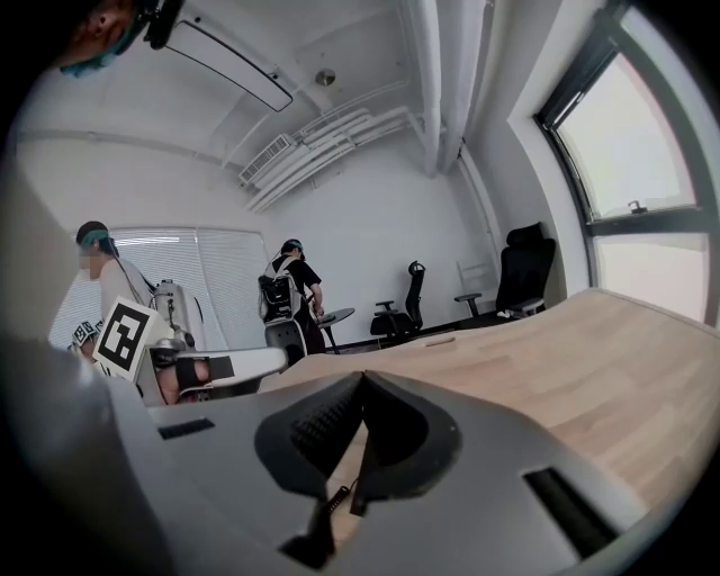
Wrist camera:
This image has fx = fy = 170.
> camera to the spot at pixel column 286, row 192 distance pls
(in m) Tell me briefly.
I'd say 2.51 m.
> Determine whether the spot at pixel column 411, row 194 or the spot at pixel column 300, row 209 is closer to the camera. Tell me briefly.
The spot at pixel column 411, row 194, I think.
> Give the depth of the spot at pixel column 246, row 188 relative to the camera. (in m) Tell me briefly.
Estimated at 2.27 m.
> I'd like the distance from the camera to the spot at pixel column 333, row 236. (in m) Tell me briefly.
It's about 2.33 m away.
